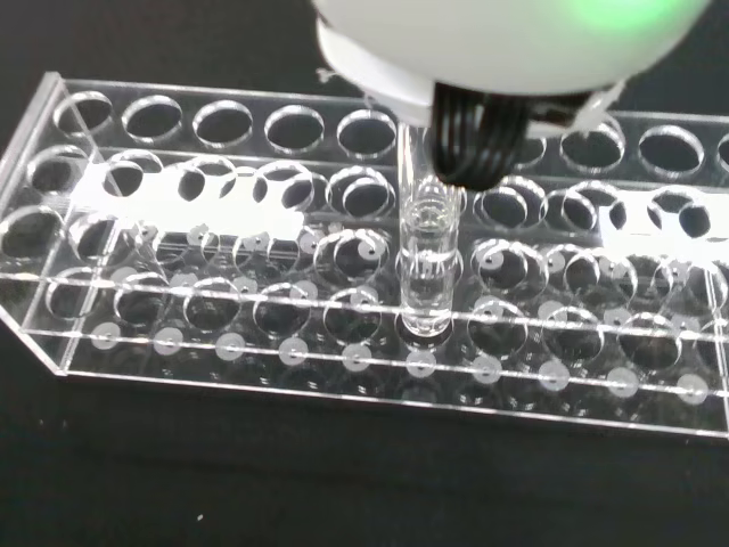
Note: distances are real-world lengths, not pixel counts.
Pixel column 433, row 402 lies at a distance from pixel column 712, row 441 of about 9.7 cm.
From the lens, pixel column 535, row 445 is about 24.5 cm away.
The actual distance between pixel column 709, row 66 and pixel column 54, row 327 is close to 31.7 cm.
